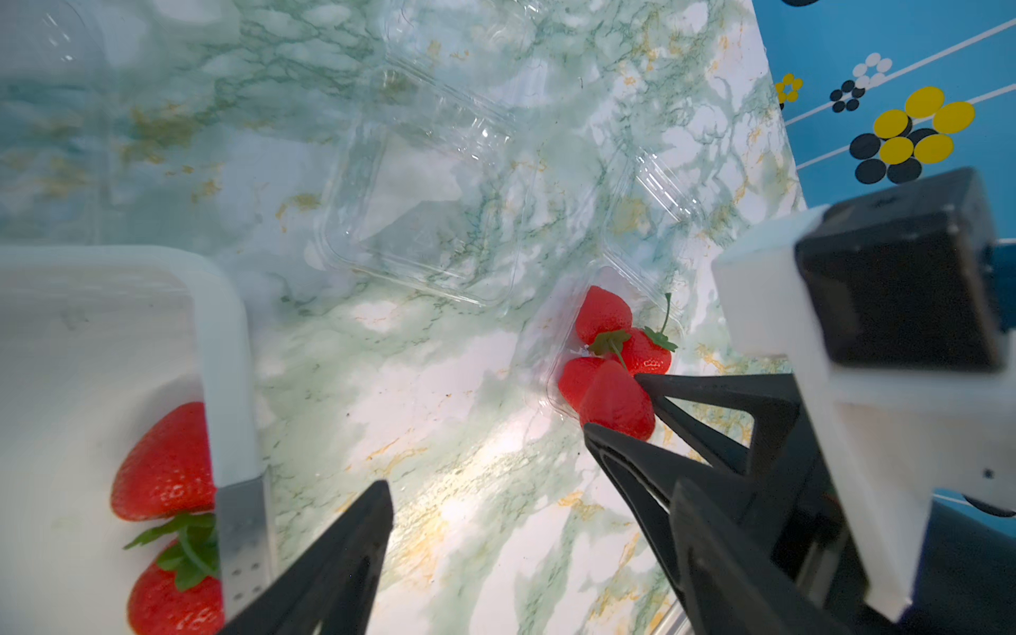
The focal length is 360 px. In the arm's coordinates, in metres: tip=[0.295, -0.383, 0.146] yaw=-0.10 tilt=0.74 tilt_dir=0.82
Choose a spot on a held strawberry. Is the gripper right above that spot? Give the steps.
Held strawberry: pixel (618, 404)
Going straight down, the gripper lands at: (417, 410)
Error right in the picture ~ 0.085 m
Error up in the picture ~ 0.008 m
Picture right, in the arm's axes = (cos(yaw), sin(yaw)) = (cos(-0.10), sin(-0.10)) = (0.995, -0.100)
Picture up, in the arm's axes = (-sin(yaw), cos(yaw)) = (0.100, 0.995)
Move = error right * picture right + error up * picture up = 0.085 * (0.995, -0.100) + 0.008 * (0.100, 0.995) = (0.085, -0.001) m
New position = tip + move = (0.295, -0.383) + (0.085, -0.001) = (0.380, -0.384) m
Distance to move = sqrt(0.085**2 + (-0.001)**2) = 0.085 m
Lined up (within 0.02 m)? 0.085 >= 0.02, so no
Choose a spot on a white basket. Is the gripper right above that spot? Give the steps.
White basket: pixel (219, 341)
Going straight down, the gripper lands at: (417, 410)
Error right in the picture ~ -0.075 m
Error up in the picture ~ 0.040 m
Picture right, in the arm's axes = (cos(yaw), sin(yaw)) = (cos(-0.10), sin(-0.10)) = (0.995, -0.100)
Picture up, in the arm's axes = (-sin(yaw), cos(yaw)) = (0.100, 0.995)
Move = error right * picture right + error up * picture up = -0.075 * (0.995, -0.100) + 0.040 * (0.100, 0.995) = (-0.071, 0.047) m
New position = tip + move = (0.295, -0.383) + (-0.071, 0.047) = (0.224, -0.336) m
Distance to move = sqrt((-0.071)**2 + 0.047**2) = 0.085 m
Lined up (within 0.02 m)? 0.085 >= 0.02, so no
